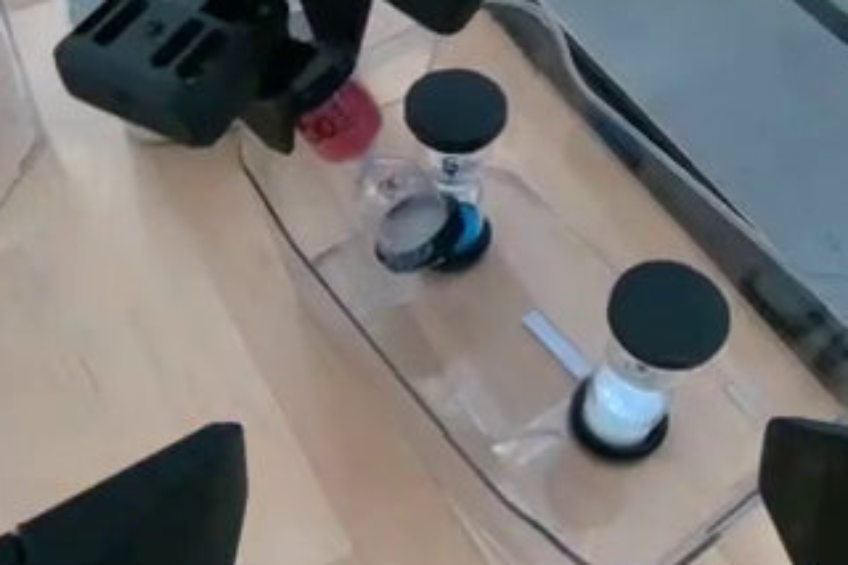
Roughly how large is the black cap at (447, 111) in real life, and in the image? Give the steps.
Actual span ≈ 4.5 cm
Opposite edges: (404, 111), (504, 111)
Apparent span = 504 - 404 = 100 px
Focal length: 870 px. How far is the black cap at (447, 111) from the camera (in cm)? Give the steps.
Depth = focal length * actual span / apparent span = 870 * 4.5 / 100 = 39.1 cm
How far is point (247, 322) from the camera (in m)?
0.441
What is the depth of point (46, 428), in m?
0.407
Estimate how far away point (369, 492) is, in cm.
39.6
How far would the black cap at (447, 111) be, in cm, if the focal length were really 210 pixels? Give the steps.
Depth = focal length * actual span / apparent span = 210 * 4.5 / 100 = 9.4 cm
